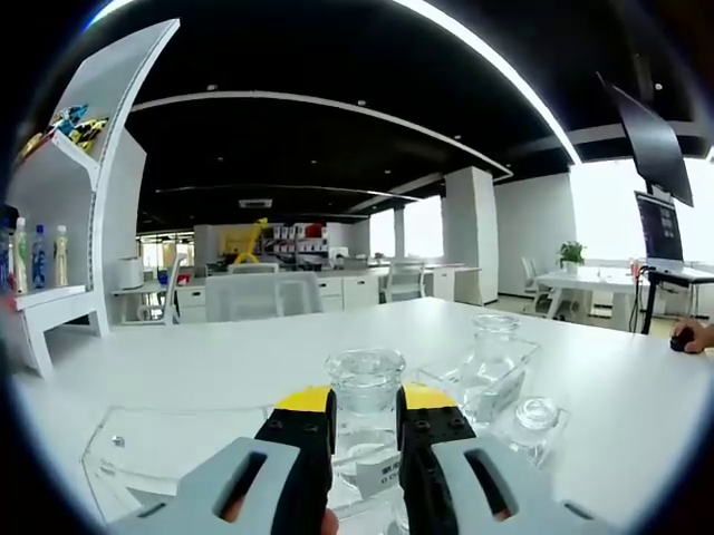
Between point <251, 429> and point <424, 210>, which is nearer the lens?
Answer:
Point <251, 429> sits closer.
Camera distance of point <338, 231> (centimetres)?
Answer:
547 centimetres or so.
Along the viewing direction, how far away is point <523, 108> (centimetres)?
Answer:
196 centimetres from the camera.
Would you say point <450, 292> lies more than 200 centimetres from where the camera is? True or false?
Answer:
True.
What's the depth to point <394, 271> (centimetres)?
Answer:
250 centimetres or so.
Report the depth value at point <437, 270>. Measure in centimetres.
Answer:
I'd estimate 285 centimetres.
